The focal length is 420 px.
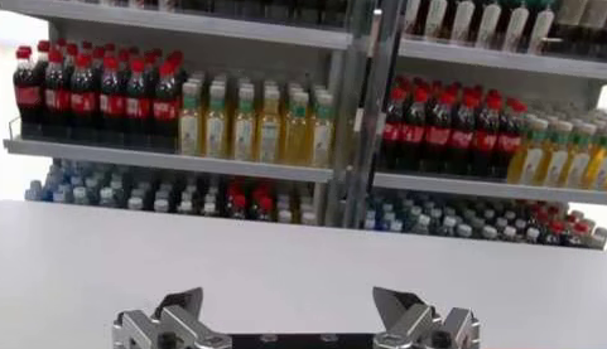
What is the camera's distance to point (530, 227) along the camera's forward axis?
4.464 feet

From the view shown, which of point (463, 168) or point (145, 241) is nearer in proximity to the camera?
point (145, 241)

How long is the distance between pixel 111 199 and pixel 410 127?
86.0 cm

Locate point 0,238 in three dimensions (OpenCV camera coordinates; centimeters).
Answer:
(-37.8, 7.9, 48.0)

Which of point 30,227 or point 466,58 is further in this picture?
point 466,58

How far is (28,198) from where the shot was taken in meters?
1.10

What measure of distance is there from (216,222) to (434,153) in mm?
806

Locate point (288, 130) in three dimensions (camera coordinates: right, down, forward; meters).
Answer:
(-0.044, -0.120, 1.154)

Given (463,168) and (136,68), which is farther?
(463,168)

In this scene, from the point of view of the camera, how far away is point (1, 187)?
1.70 metres

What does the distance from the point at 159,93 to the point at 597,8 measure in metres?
1.18

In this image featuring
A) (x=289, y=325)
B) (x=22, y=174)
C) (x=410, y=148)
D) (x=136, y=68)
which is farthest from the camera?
(x=22, y=174)

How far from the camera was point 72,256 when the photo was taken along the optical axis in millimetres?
471

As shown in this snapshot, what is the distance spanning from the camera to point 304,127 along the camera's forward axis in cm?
115.9

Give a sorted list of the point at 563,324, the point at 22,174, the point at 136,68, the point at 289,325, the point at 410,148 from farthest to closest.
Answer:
1. the point at 22,174
2. the point at 410,148
3. the point at 136,68
4. the point at 563,324
5. the point at 289,325

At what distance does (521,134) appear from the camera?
1258 mm

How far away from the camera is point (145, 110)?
3.530ft

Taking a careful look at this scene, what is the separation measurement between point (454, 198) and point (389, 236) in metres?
0.95

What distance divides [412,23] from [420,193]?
22.79 inches

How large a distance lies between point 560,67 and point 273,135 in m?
0.79

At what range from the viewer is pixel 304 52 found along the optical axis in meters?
1.42

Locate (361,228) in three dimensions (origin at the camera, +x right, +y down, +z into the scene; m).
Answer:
(0.154, 0.147, 1.140)

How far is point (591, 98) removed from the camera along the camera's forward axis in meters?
1.61
